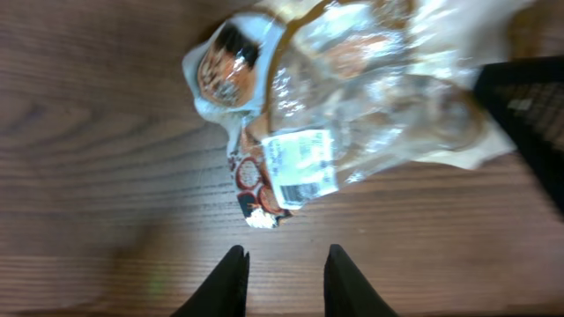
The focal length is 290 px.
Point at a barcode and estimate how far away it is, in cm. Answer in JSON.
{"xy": [300, 193], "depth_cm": 17.4}
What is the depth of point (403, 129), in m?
0.172
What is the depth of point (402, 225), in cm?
25.2
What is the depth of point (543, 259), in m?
0.310
